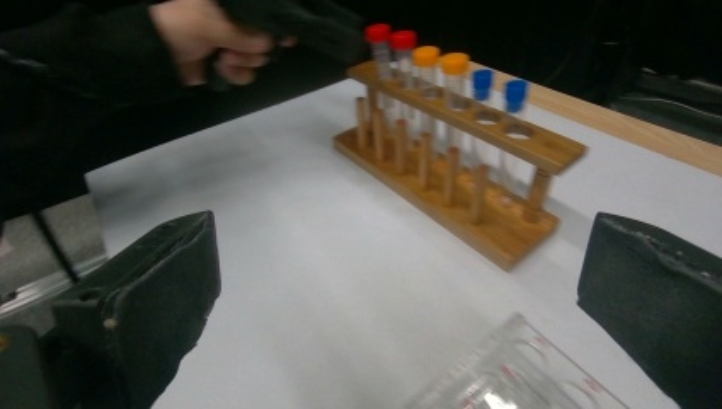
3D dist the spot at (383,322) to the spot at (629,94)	1.995 metres
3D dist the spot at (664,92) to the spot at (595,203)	1.889 metres
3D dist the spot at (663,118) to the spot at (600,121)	1.466 metres
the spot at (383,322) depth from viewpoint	0.262 metres
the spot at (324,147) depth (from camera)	0.440 metres
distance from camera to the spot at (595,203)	0.337 metres
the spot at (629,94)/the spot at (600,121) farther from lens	The spot at (629,94)
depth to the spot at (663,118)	1.546 metres
